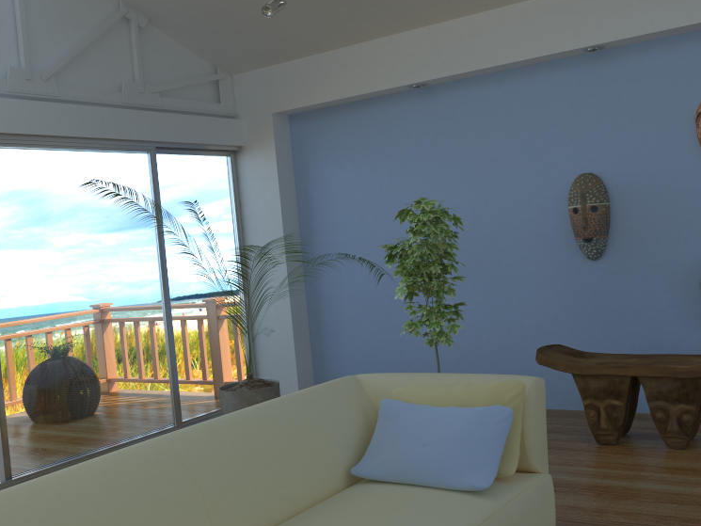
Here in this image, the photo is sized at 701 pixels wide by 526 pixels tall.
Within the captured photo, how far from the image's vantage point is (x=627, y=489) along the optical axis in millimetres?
3715

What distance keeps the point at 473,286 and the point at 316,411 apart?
8.97 feet

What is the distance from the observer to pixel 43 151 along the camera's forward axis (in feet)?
16.4

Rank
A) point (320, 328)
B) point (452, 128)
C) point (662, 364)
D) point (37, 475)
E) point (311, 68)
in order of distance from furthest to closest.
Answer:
point (320, 328), point (311, 68), point (452, 128), point (37, 475), point (662, 364)

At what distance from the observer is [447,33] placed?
17.6ft

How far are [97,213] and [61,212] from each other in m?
0.27

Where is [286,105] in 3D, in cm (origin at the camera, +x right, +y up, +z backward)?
(-47, 116, -614)

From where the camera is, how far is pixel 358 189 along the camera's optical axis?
6078 mm

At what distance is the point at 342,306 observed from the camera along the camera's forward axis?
6245 millimetres

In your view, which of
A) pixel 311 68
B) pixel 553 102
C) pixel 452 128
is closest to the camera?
pixel 553 102

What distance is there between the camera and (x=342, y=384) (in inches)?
132

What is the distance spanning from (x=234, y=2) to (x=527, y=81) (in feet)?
6.45

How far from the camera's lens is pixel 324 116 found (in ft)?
20.3

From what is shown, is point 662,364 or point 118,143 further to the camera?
point 118,143

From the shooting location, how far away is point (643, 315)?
198 inches

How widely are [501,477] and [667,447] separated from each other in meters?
1.79

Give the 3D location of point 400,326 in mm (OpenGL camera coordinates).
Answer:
(356, -456, -5972)

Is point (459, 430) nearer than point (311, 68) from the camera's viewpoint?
Yes

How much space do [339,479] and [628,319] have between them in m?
2.72

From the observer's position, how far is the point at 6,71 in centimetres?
484

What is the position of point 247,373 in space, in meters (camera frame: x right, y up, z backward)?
(-0.64, -0.68, -5.19)

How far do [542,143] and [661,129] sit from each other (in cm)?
73

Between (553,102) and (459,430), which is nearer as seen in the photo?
(459,430)
